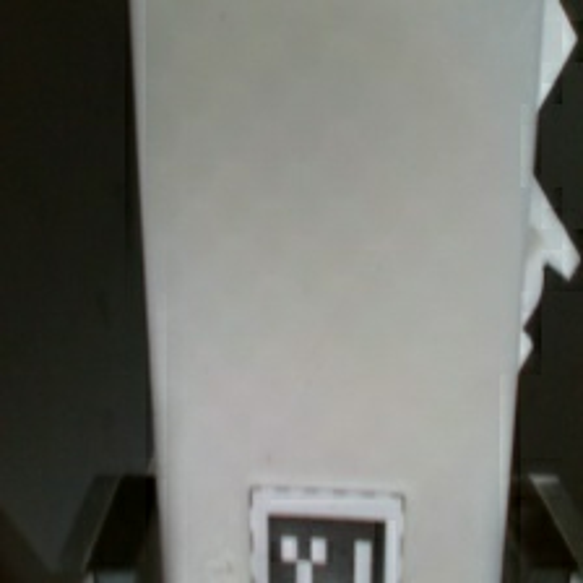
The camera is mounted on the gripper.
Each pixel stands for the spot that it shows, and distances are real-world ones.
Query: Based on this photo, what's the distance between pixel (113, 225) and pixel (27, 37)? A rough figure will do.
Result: About 72 mm.
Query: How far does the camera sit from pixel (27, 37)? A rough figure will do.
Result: About 226 mm.
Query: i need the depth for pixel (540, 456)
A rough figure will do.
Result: About 249 mm.
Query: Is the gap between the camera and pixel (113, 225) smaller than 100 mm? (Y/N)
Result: N.
